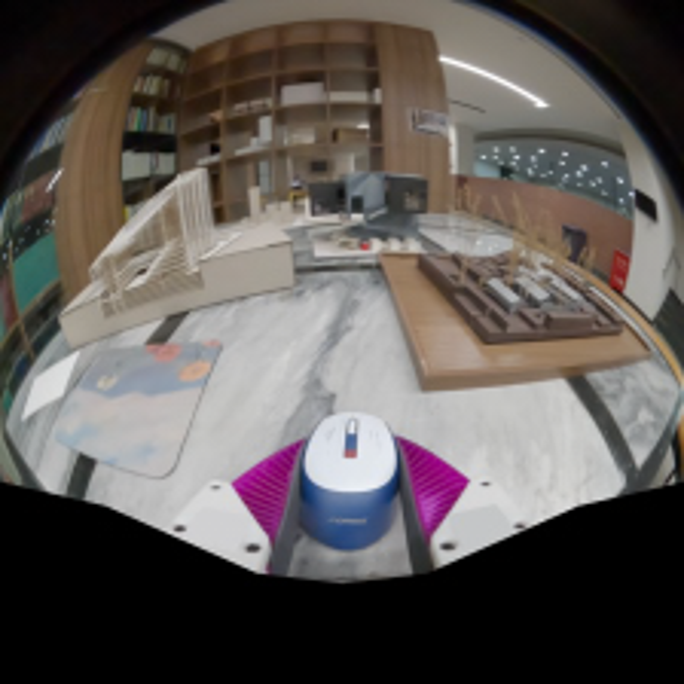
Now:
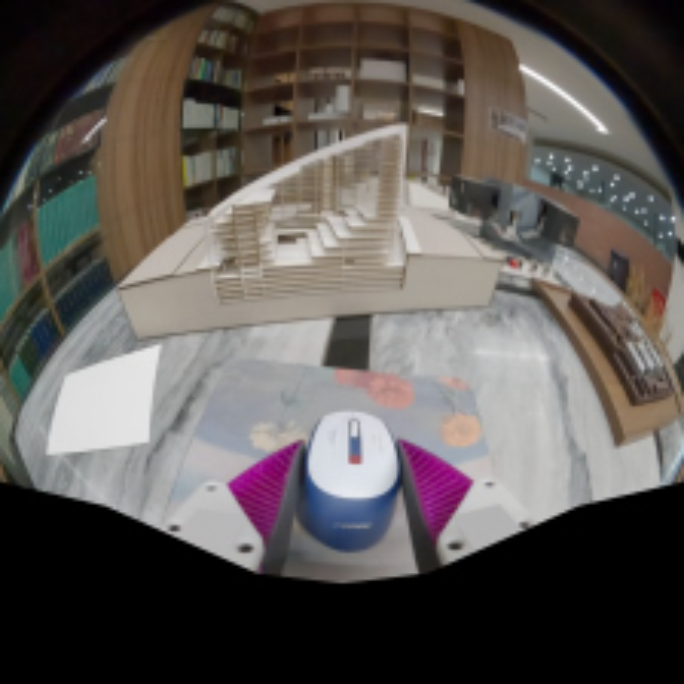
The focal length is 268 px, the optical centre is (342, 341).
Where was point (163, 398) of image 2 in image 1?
[73, 374]
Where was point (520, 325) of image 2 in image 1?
[323, 294]
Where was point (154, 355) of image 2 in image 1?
[74, 356]
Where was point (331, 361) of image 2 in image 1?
[148, 342]
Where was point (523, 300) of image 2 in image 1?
[351, 274]
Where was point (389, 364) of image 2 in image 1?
[178, 338]
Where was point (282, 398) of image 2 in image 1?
[116, 364]
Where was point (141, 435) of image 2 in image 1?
[61, 393]
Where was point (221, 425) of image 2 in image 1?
[89, 381]
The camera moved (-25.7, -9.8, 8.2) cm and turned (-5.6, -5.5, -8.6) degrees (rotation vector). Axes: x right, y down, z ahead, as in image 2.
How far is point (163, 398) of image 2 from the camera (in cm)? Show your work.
In image 1: (73, 374)
Lens distortion: too large to triangulate
Depth by eye ≈ 23.0 cm
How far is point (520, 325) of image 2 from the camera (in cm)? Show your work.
In image 1: (323, 294)
Lens distortion: too large to triangulate
Depth by eye ≈ 35.6 cm
